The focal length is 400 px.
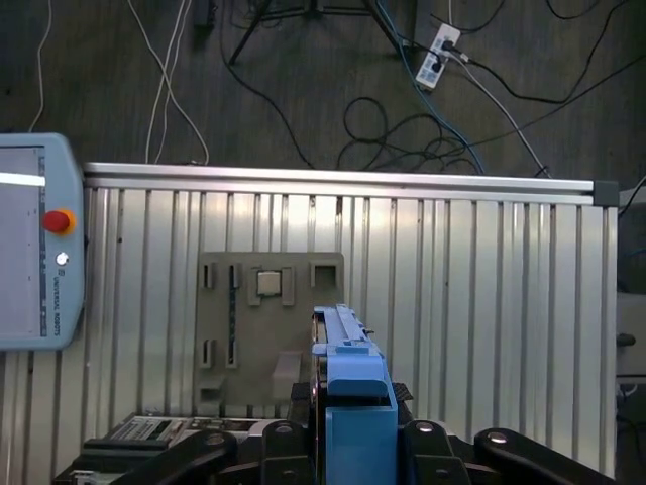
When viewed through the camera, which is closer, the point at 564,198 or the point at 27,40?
the point at 564,198

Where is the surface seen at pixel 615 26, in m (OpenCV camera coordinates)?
(1.095, -0.818, 1.475)

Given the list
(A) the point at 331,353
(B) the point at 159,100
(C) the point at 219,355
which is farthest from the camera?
(B) the point at 159,100

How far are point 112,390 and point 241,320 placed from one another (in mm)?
214

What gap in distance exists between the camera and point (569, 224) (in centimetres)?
59.4

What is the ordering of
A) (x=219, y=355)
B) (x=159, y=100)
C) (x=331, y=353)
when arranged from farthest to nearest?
(x=159, y=100)
(x=219, y=355)
(x=331, y=353)

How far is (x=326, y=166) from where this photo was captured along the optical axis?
1.43 m

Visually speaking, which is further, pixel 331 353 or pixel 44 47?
pixel 44 47

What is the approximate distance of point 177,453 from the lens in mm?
98

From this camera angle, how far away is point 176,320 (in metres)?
0.58

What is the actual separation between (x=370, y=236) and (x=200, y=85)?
3.731 ft

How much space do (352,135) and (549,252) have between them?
3.169ft

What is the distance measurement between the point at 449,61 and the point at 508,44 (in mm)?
230

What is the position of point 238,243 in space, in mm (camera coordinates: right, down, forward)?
(-119, -6, 585)

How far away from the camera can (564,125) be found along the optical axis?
4.797 ft

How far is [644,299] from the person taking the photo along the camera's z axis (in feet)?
3.56

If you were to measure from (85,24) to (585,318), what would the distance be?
1.77 meters

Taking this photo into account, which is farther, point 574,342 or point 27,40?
point 27,40

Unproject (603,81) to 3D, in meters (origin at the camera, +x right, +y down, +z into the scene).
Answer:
(1.049, -0.615, 1.470)

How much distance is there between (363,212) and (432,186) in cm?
10.9

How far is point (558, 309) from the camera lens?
589 mm

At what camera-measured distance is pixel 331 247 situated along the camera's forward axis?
587mm

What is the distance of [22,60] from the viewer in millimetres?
1437
